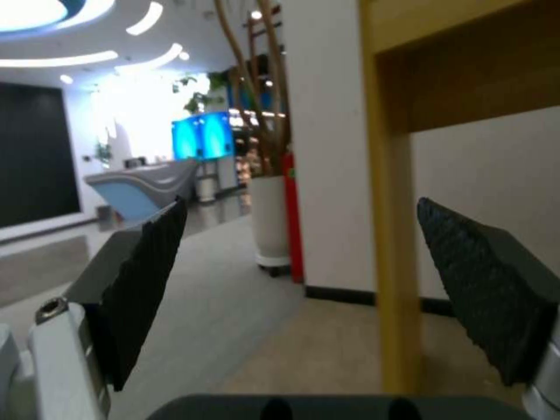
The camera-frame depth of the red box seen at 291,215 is 170.9 cm.
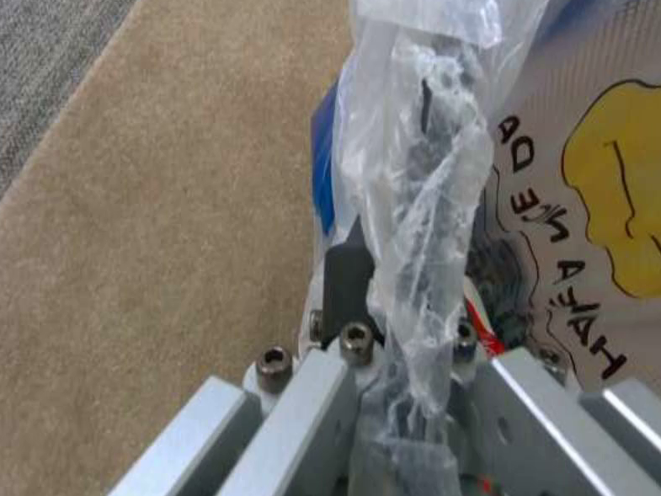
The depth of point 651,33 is 15.9 cm.
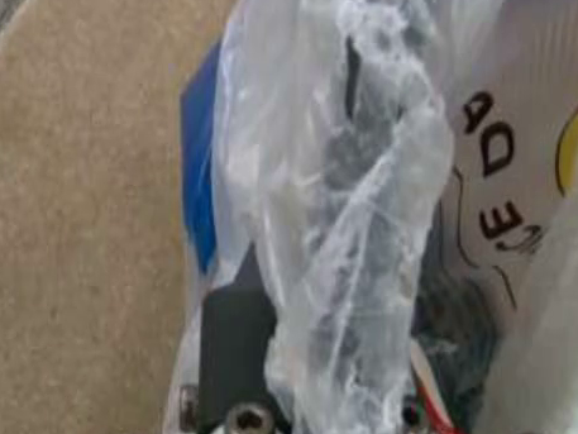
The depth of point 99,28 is 50.5 cm.
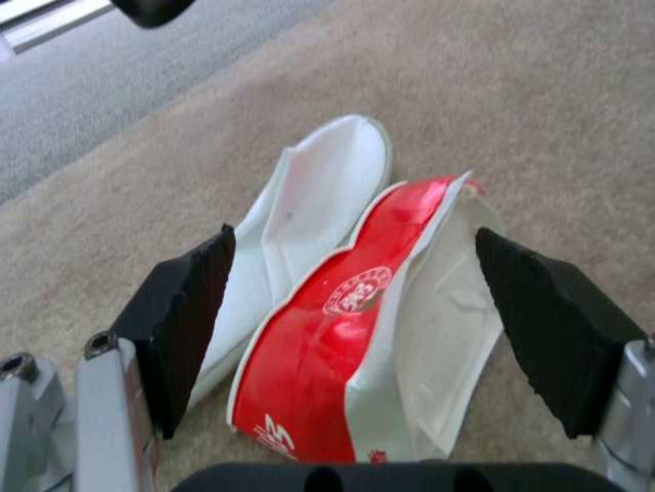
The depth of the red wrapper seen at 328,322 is 15.8 cm.
